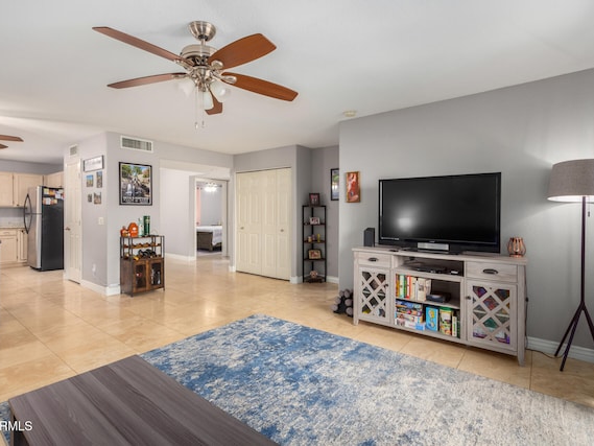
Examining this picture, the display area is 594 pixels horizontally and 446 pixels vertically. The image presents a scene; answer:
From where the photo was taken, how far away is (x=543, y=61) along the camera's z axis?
2.63 m

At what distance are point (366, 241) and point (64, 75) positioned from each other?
339cm

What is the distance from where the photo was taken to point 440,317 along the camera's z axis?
3.17 meters

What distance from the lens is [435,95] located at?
3.37 m

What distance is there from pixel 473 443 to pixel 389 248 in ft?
6.86

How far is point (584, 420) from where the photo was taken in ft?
6.62

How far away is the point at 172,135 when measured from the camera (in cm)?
508

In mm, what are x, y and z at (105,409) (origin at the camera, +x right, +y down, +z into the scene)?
(-828, 808, 1389)

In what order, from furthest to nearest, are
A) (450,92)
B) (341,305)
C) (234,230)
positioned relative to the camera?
(234,230), (341,305), (450,92)

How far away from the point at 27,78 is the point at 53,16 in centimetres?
130

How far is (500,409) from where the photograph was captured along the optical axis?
2.10 metres

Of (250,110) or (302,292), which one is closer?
(250,110)

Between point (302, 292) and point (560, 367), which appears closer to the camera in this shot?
point (560, 367)

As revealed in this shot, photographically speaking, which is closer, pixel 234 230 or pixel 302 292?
pixel 302 292

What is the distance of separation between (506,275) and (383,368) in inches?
51.5

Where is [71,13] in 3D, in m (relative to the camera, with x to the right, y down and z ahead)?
(-1.38, -1.28, 1.95)

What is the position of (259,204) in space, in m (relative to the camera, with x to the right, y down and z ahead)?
(-0.76, -0.38, 6.47)

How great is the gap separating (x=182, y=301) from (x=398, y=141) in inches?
141

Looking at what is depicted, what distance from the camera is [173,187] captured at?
29.0 feet

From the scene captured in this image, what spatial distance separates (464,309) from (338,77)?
2.40 meters

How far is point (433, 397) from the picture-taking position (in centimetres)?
223

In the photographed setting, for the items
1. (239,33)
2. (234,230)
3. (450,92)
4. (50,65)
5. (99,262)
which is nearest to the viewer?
(239,33)

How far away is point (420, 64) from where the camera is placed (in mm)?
2678
